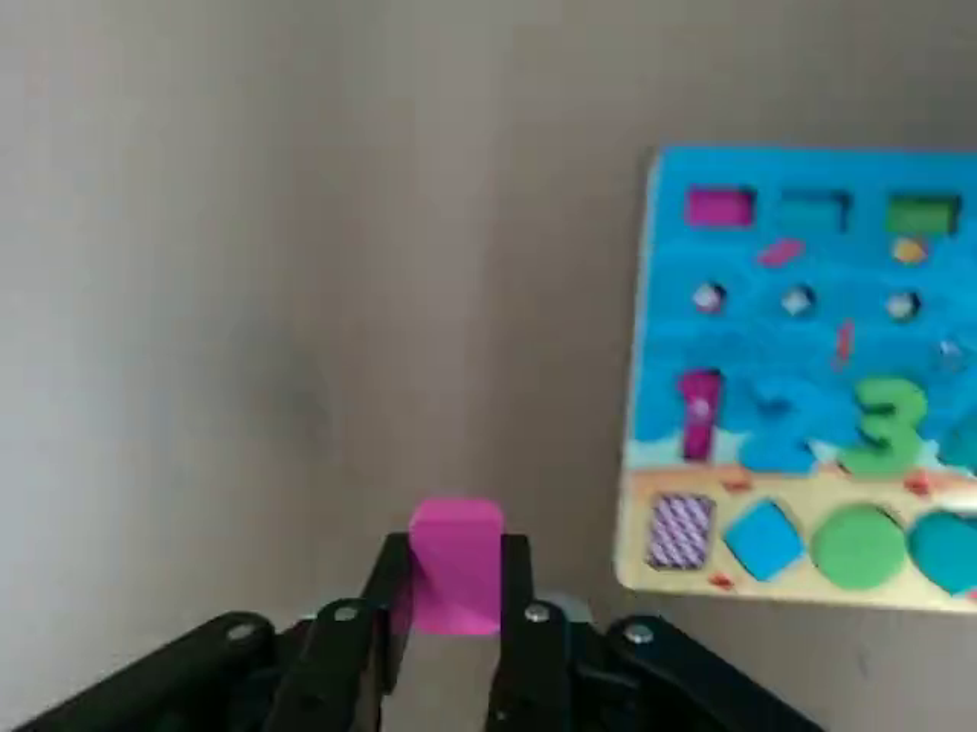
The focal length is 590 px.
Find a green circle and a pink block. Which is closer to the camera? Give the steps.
Green circle: pixel (860, 545), depth ≈ 22.9 cm
Pink block: pixel (455, 532), depth ≈ 14.0 cm
Comparison: 14.0 < 22.9
Answer: pink block
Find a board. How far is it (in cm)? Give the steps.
Position in the image: (802, 430)
Endpoints: (795, 599), (816, 150)
Apparent size = √((816 − 795)² + (599 − 150)²) = 449 px
Actual size ≈ 17.4 cm
Depth = focal length × actual size / apparent size = 590 × 17.4 / 449 = 22.9 cm
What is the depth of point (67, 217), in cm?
23.0
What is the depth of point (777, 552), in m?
0.234
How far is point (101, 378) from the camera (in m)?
0.245
